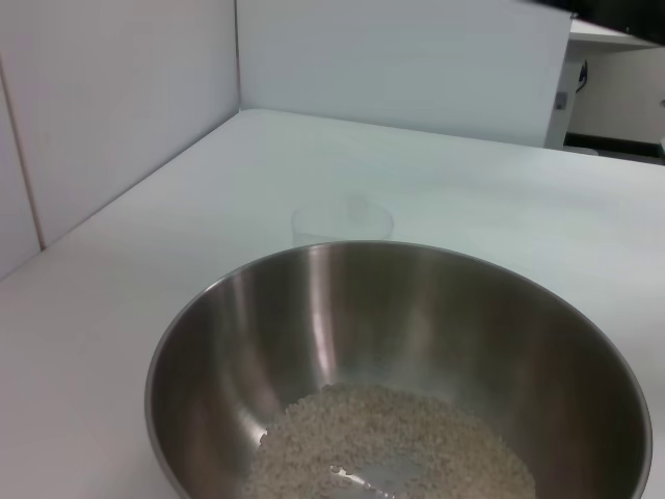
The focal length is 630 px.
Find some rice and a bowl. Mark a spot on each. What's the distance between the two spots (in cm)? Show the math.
Rice: at (390, 442), depth ≈ 36.4 cm
Bowl: at (416, 313), depth ≈ 39.6 cm
Difference in the image plane ≈ 7.3 cm
Depth difference = 39.6 − 36.4 = 3.2 cm
Straight-line distance = √(difference in the image plane² + depth difference²) = √(7.3² + 3.2²) = 8.0 cm
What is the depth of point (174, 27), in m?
0.66
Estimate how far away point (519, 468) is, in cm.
34.2
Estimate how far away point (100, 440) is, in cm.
36.8
